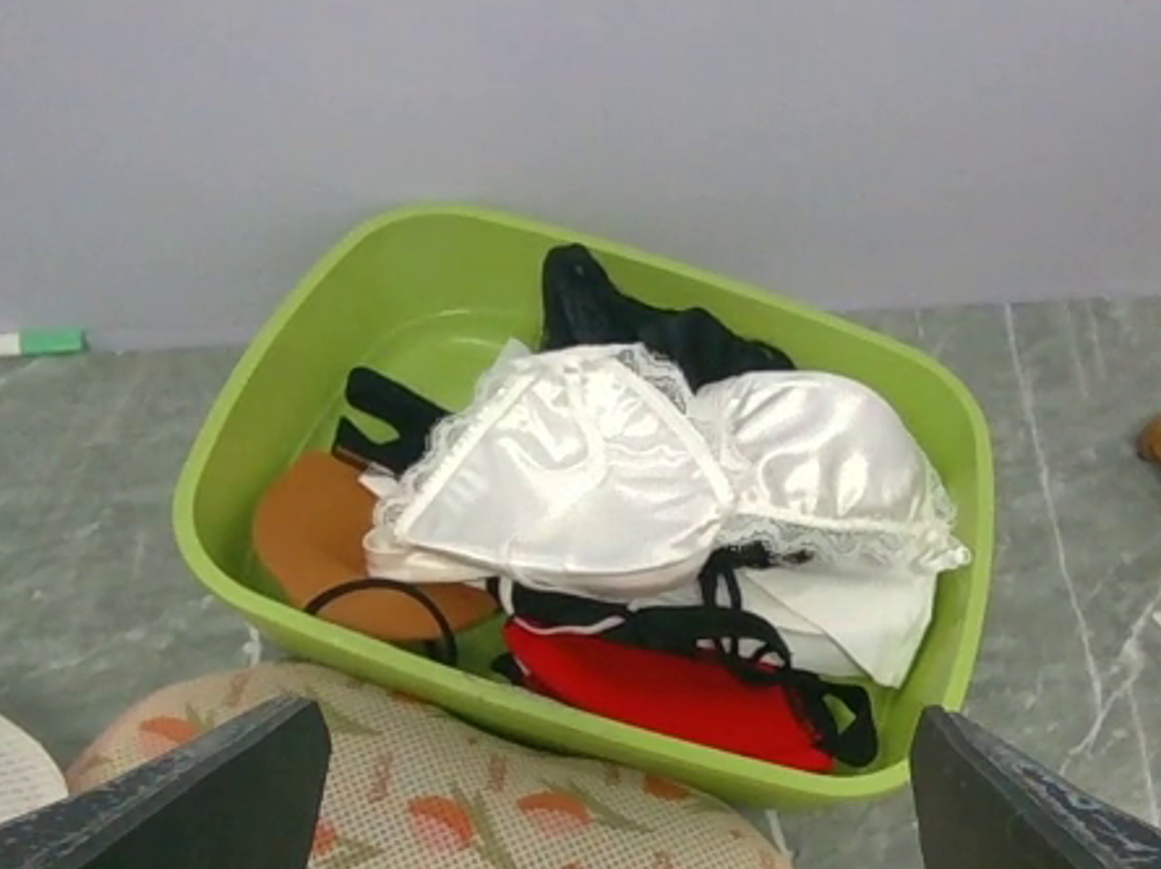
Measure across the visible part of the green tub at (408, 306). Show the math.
Real span: about 36.0 cm
Opposite edges: (234, 377), (980, 631)
Span in pixels = sqrt((980 - 234)^2 + (631 - 377)^2) = 788 px
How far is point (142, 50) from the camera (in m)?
0.500
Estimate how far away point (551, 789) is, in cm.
46.1
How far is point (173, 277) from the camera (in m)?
0.601
